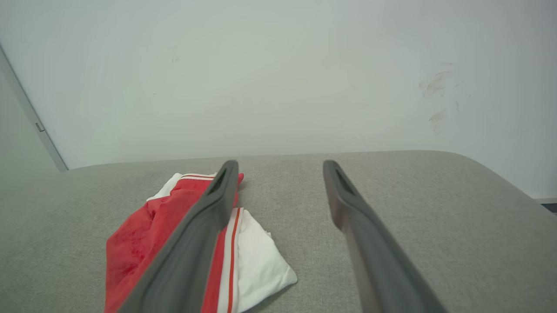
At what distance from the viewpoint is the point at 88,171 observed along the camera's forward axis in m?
0.561

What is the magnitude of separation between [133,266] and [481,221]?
1.388 feet

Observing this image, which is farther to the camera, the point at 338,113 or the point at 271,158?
the point at 338,113

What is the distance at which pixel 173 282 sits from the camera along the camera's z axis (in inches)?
2.16

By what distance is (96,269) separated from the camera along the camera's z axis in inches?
10.01

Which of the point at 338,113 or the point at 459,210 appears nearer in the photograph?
the point at 459,210

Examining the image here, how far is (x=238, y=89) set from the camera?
64.5 cm

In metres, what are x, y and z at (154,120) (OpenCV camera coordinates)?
(-0.426, -0.117, 0.727)

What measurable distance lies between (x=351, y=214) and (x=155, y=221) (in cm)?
19.6

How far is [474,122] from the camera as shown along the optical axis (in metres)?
0.592

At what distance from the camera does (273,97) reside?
641mm

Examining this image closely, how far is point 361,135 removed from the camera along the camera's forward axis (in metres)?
0.654

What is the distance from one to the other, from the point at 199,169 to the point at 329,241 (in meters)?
0.332

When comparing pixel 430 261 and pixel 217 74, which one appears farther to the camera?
pixel 217 74

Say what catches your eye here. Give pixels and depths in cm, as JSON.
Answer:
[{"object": "garment", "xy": [144, 243], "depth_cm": 21.9}]

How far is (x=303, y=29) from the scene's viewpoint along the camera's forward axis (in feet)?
1.831

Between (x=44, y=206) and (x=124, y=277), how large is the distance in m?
0.377

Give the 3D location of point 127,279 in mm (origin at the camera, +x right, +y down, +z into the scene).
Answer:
(-148, 124, 201)
